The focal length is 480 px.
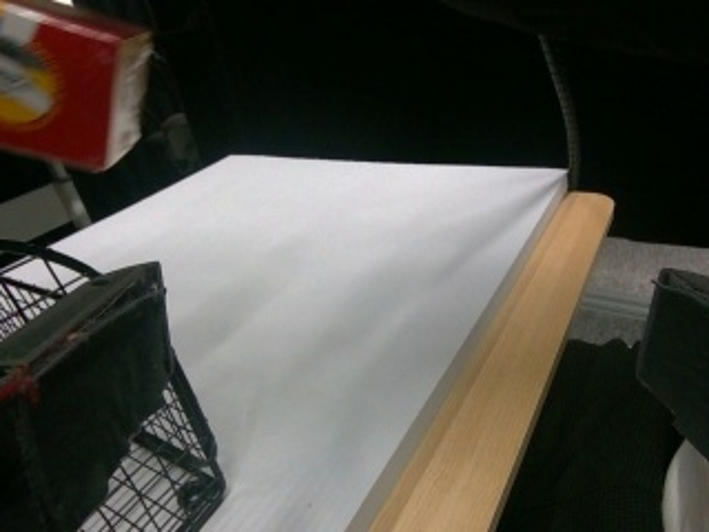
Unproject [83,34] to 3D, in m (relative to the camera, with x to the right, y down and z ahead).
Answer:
(-0.099, -0.085, 0.176)

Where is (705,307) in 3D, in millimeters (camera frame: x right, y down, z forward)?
(54, 6, 73)

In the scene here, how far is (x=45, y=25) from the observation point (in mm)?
172

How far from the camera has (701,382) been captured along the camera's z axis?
0.075 m

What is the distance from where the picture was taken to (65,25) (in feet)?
0.572

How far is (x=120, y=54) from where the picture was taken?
0.598 ft

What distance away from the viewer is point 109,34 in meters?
0.180

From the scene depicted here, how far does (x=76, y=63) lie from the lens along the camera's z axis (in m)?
0.178

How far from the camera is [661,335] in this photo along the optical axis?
8.2 centimetres

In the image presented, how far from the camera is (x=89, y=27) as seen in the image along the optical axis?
0.178m

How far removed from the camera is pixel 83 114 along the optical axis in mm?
187
